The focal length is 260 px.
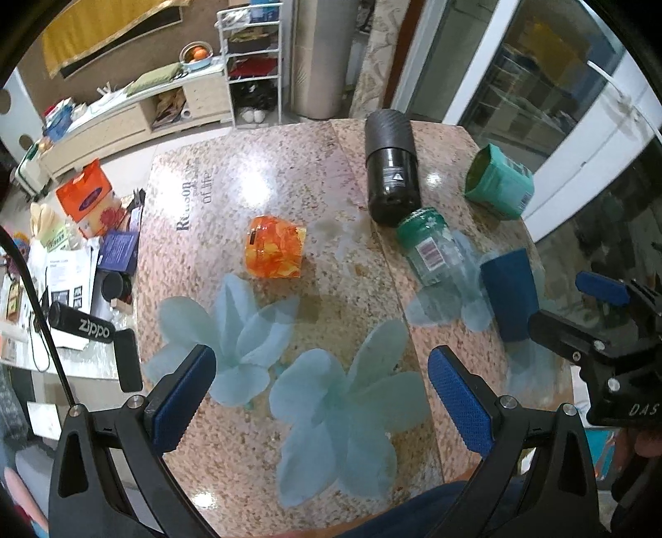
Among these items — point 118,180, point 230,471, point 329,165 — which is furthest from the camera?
point 118,180

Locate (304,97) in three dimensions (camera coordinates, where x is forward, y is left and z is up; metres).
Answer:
(1.277, 0.128, 1.086)

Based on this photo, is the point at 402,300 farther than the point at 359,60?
No

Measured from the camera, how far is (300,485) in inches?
8.06

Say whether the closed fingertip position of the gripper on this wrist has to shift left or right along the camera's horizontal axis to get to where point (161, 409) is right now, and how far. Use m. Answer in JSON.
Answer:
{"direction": "left", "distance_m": 0.052}

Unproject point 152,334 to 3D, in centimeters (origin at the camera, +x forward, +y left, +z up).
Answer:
(24.4, 20.5, -7.0)

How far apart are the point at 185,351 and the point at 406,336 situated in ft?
0.82

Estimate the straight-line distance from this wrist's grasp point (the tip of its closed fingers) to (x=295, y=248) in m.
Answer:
0.12

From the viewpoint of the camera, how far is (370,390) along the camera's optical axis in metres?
0.25

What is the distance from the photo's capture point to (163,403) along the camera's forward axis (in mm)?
62

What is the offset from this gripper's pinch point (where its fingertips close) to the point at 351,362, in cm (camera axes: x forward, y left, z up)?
(13.0, -2.8, -5.9)

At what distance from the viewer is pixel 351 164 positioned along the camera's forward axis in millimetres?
359

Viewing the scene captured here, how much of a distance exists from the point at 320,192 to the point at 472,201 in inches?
9.87

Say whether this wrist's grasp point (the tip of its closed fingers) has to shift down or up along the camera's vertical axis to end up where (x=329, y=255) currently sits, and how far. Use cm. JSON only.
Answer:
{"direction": "up", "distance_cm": 5.8}

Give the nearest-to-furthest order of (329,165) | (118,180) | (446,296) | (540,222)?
1. (446,296)
2. (329,165)
3. (540,222)
4. (118,180)

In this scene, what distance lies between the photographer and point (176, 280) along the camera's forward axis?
27.0 centimetres

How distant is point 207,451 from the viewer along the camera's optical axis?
0.21m

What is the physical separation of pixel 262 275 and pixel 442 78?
1.63 meters

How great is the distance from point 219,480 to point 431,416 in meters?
0.25

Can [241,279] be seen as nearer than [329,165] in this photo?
Yes

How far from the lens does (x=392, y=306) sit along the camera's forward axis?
0.940 feet

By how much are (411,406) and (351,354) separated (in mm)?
94

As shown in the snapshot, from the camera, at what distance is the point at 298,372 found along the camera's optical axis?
25.1cm

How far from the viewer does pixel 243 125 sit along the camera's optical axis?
1.37m

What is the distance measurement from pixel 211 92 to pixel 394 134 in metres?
1.44

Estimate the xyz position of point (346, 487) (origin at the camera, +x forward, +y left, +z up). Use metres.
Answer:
(0.207, -0.023, -0.234)

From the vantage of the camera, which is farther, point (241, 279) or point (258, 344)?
point (241, 279)
